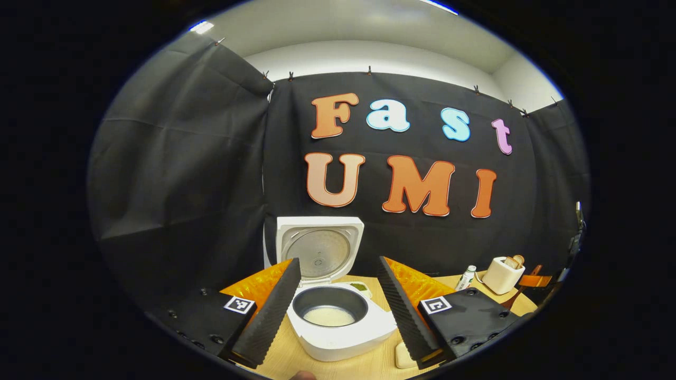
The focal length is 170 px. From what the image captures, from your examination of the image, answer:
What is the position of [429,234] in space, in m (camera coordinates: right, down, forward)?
(0.493, 0.256, 0.776)

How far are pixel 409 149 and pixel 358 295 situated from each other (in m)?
0.77

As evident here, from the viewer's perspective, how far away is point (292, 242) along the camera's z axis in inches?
14.91

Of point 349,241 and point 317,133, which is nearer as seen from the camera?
point 349,241

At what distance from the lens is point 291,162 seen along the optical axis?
93.5 centimetres

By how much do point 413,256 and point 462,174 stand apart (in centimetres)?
57.3

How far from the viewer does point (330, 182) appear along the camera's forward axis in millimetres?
880

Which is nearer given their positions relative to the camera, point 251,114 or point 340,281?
point 340,281

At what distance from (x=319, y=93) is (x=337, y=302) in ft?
3.90

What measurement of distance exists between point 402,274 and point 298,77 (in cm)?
128.8

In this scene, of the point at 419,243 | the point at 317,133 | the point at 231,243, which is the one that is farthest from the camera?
the point at 317,133

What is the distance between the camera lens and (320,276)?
44.8cm

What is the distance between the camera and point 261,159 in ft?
3.06

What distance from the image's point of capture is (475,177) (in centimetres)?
71.1

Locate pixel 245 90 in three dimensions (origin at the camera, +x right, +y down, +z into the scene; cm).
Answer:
(-52.8, -66.3, 69.9)

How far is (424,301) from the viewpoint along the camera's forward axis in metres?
0.06

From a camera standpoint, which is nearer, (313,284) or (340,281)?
(313,284)

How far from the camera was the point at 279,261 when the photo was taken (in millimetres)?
368

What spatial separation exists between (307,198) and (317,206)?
0.08 meters

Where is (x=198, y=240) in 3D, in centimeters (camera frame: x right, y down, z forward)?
(-58.0, 23.4, 50.1)

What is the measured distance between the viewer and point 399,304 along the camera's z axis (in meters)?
0.08

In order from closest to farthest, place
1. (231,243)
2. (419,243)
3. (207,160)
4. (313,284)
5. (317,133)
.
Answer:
1. (313,284)
2. (207,160)
3. (231,243)
4. (419,243)
5. (317,133)

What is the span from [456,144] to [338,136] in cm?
66.5
